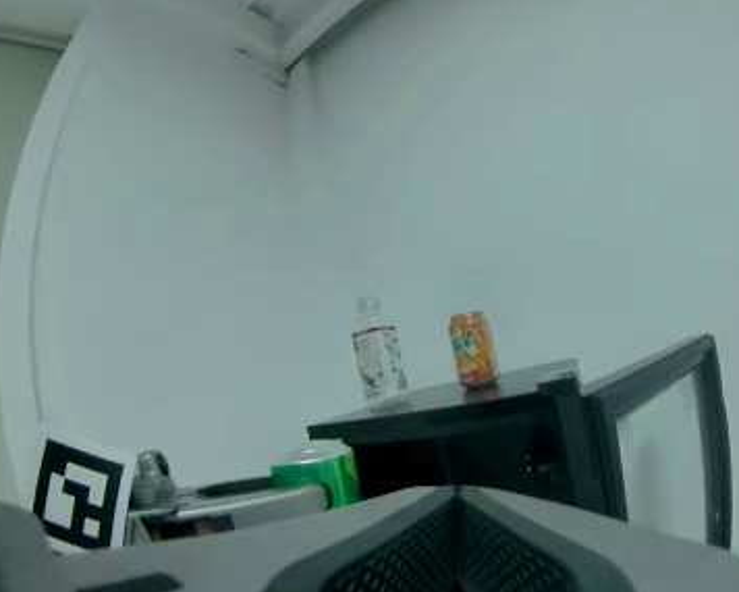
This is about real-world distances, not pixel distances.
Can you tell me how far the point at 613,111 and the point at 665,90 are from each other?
168 mm

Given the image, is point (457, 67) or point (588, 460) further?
point (457, 67)

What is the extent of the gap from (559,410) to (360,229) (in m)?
1.05

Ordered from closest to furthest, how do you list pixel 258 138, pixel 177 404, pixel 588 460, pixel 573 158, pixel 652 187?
pixel 588 460, pixel 652 187, pixel 573 158, pixel 177 404, pixel 258 138

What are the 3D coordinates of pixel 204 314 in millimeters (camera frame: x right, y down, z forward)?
(-539, 50, 1030)

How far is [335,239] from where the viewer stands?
1.27 metres

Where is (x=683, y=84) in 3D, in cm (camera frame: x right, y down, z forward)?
(78.8, -63.6, 51.3)

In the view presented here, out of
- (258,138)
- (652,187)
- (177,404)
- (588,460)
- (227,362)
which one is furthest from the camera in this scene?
(258,138)

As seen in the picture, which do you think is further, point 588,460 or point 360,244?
point 360,244

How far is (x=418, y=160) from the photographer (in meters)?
1.06

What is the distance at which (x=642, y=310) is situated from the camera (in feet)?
1.90

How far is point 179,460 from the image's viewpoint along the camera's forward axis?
821mm

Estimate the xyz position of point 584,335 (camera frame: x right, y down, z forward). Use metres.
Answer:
(0.539, 0.091, 0.671)

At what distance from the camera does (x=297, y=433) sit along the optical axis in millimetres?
1104

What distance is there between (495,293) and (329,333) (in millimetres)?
660

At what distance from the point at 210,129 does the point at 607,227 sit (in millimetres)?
1462

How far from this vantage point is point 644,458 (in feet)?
0.71

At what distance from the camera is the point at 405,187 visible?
1074 millimetres

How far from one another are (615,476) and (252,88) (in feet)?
6.20

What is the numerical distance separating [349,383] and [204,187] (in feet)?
2.95

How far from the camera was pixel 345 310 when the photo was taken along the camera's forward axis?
1.21 meters

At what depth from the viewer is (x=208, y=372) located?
3.204 feet

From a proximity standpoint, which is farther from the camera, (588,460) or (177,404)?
(177,404)
